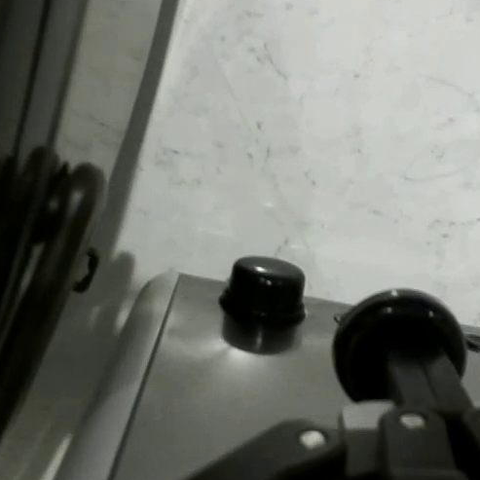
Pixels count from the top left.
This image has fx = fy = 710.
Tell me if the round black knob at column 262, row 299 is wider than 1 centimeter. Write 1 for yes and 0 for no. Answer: 1
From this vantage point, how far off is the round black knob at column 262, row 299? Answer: That's 24.2 centimeters.
